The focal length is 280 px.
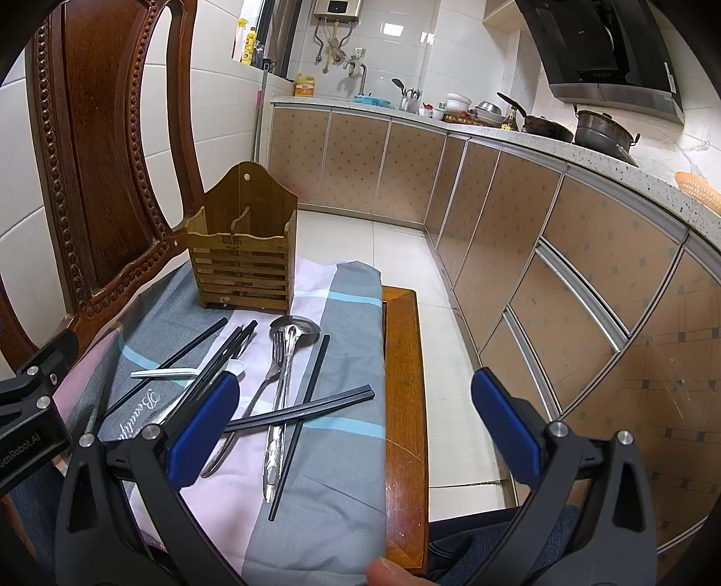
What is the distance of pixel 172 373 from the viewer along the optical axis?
267mm

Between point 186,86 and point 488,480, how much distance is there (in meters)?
1.118

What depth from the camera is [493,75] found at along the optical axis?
1.345 m

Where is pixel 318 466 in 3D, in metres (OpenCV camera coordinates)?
(-0.035, 0.160, 0.217)

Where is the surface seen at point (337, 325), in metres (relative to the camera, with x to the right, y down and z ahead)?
(-0.026, 0.046, 0.380)

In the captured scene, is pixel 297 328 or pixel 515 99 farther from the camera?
pixel 515 99

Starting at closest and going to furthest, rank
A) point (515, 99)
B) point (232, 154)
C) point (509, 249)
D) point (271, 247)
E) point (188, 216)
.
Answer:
point (271, 247)
point (188, 216)
point (509, 249)
point (232, 154)
point (515, 99)

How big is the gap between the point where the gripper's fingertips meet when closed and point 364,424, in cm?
16.2

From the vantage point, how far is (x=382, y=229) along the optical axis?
184.7 centimetres

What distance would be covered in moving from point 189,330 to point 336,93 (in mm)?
2218

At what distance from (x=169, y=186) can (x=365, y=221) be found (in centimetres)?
137.2

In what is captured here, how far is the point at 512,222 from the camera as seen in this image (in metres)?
0.782

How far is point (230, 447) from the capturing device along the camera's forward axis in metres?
0.218

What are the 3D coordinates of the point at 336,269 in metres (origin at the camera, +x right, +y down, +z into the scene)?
(-0.036, -0.041, 0.499)

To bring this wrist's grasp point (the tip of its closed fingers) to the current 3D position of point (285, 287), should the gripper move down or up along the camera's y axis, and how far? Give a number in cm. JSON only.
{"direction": "up", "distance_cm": 4.2}

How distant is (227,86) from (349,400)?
1298 millimetres

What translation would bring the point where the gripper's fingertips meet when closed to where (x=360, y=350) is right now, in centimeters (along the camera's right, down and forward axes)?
(0.3, 3.7, 21.8)

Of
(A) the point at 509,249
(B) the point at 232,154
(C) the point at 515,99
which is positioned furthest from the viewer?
(C) the point at 515,99

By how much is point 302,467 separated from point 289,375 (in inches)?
4.39

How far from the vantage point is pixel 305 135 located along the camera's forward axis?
5.185ft

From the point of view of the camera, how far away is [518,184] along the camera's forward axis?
74.7 centimetres

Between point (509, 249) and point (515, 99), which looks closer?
point (509, 249)

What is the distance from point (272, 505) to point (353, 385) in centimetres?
16.2

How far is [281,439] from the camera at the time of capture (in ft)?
0.773

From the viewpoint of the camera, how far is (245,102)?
1.068m

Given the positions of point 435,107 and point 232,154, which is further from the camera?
point 435,107

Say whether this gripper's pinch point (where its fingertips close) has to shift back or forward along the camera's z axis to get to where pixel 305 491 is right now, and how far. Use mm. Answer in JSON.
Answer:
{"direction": "forward", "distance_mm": 66}
